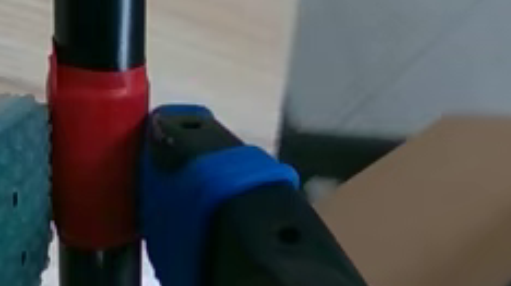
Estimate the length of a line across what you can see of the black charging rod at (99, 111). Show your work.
Actual size ≈ 1.3 cm
Edge pixels: (49, 111), (145, 111)
Size in the image = 145 - 49 = 96 px
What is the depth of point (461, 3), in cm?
164.4
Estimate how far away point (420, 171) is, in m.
0.880
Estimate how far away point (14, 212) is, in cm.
11.1
